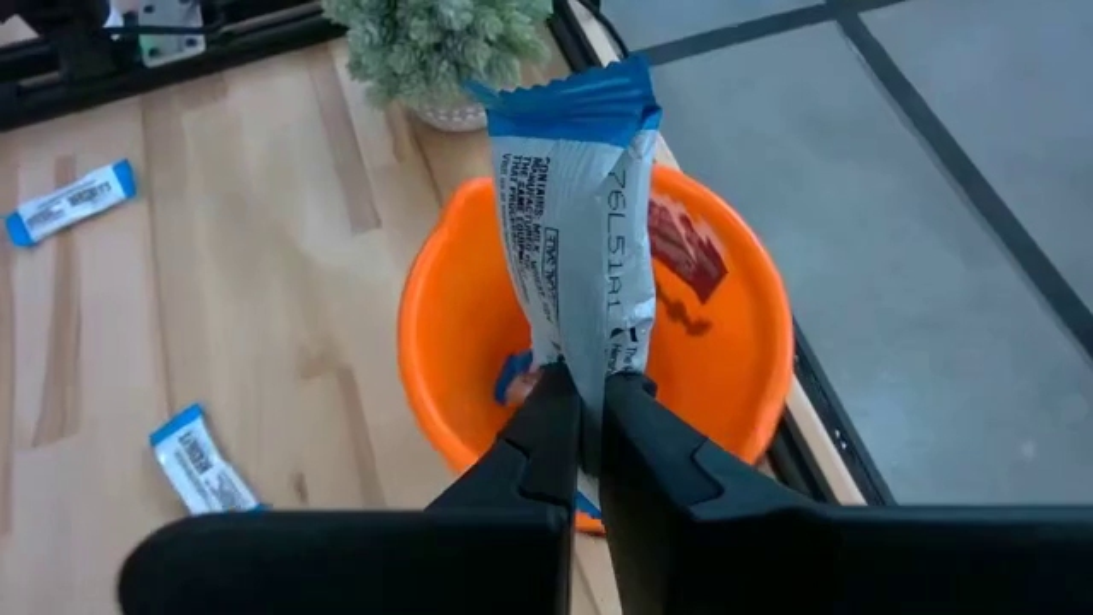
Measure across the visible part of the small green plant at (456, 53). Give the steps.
Physical span ≈ 13.0 cm
Edge pixels: (350, 53), (547, 53)
Span in the image = 547 − 350 = 197 px
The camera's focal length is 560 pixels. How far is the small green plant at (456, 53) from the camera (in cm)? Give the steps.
Distance = focal length × physical span / span in the image = 560 × 13.0 / 197 = 37.0 cm
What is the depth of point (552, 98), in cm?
9.2
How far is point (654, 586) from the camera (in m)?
0.066
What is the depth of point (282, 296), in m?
0.397
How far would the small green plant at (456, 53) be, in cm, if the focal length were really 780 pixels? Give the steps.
Distance = focal length × physical span / span in the image = 780 × 13.0 / 197 = 51.5 cm
